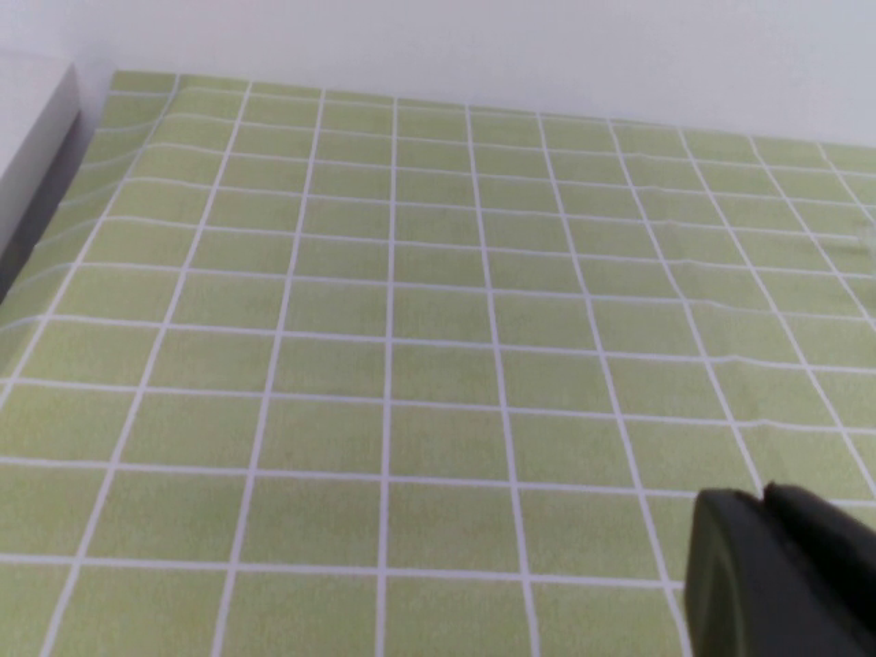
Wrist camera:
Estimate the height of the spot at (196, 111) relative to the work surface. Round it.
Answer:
0 cm.
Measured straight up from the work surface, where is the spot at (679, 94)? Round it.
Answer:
3 cm.
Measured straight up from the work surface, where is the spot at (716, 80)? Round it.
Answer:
4 cm.
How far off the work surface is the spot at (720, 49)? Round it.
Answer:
6 cm.
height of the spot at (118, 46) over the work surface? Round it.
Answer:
2 cm.
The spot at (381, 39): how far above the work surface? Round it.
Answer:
5 cm.
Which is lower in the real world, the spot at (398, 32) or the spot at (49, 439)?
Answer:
The spot at (49, 439).
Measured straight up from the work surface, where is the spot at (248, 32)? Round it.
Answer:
4 cm.
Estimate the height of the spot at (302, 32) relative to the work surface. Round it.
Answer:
4 cm.
